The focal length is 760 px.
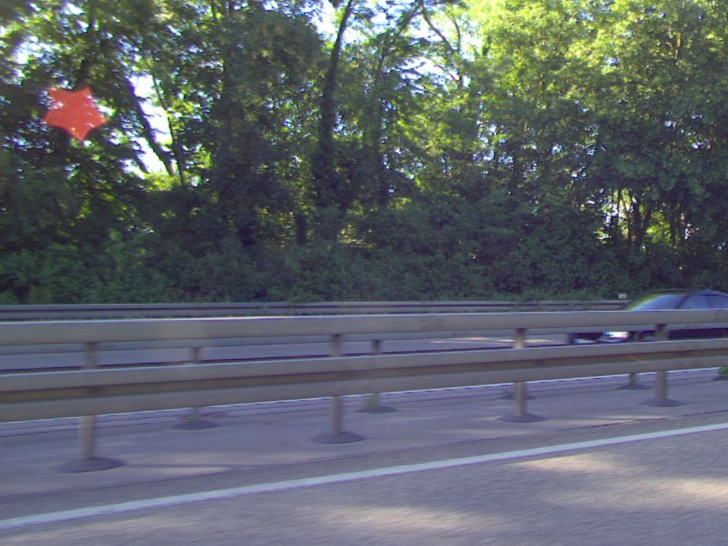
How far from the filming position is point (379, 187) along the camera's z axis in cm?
2965

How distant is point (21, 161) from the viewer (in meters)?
20.6

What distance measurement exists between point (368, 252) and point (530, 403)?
1757cm

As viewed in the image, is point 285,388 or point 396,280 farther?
point 396,280

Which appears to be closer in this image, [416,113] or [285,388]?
[285,388]

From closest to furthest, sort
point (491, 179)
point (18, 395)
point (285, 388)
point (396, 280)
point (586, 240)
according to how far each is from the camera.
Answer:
point (18, 395), point (285, 388), point (396, 280), point (586, 240), point (491, 179)

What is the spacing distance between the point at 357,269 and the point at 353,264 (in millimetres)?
336

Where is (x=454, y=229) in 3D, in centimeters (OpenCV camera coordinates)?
(327, -153, 2711)

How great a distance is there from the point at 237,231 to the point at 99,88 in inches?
254

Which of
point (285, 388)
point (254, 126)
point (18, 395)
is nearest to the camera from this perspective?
point (18, 395)

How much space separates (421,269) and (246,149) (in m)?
6.83

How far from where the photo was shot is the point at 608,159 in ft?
89.1

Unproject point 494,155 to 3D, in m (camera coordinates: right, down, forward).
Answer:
(6.27, -5.41, 35.80)

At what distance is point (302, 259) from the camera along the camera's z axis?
24.1 metres

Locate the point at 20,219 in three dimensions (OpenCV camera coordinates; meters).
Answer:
(-8.78, -1.32, 20.56)

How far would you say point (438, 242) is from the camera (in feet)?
90.9

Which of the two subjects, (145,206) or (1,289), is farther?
(145,206)

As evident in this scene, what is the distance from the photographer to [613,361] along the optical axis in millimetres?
7607

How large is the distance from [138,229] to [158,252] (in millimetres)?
1551

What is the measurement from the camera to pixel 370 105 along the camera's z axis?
28866 mm

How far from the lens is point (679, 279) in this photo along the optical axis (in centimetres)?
3052

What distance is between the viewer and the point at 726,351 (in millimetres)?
8409

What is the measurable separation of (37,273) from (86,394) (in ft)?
54.8
